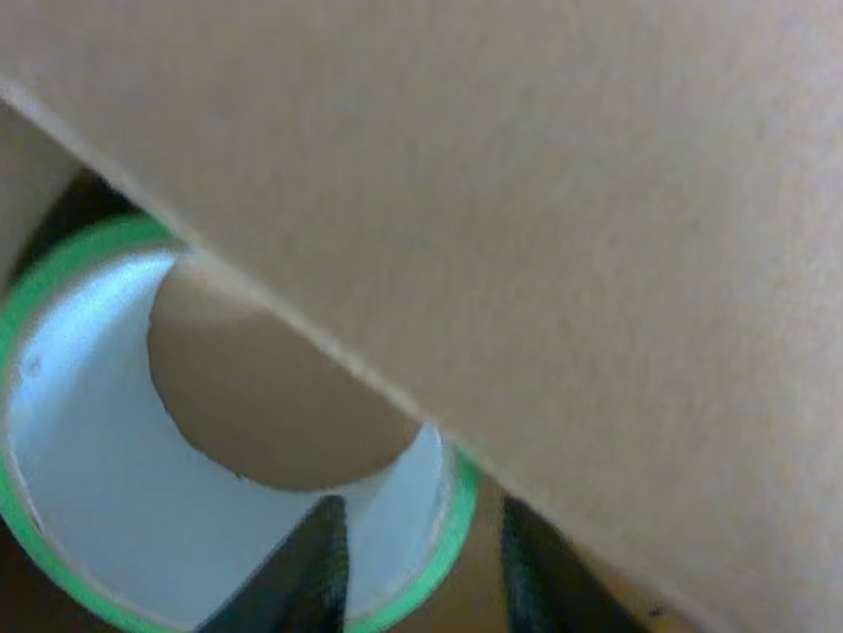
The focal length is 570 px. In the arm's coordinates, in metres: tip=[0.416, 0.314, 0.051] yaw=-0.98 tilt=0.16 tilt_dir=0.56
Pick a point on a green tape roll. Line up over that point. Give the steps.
Green tape roll: at (55, 280)
Spot straight below the gripper: (426, 385)
Offset right in the image ≈ -0.065 m
Offset up in the image ≈ 0.038 m
Image right, in the arm's axes = (cos(yaw), sin(yaw)) = (cos(-0.98), sin(-0.98)) = (0.557, -0.830)
Image up, in the arm's axes = (-sin(yaw), cos(yaw)) = (0.830, 0.557)
Move = offset right * image right + offset up * image up = -0.065 * (0.557, -0.830) + 0.038 * (0.830, 0.557) = (-0.005, 0.075) m
New position = tip + move = (0.416, 0.314) + (-0.005, 0.075) = (0.411, 0.389) m
Distance to move = sqrt((-0.005)^2 + 0.075^2) = 0.075 m
Already lined up (within 0.02 m)? 0.075 >= 0.02, so no
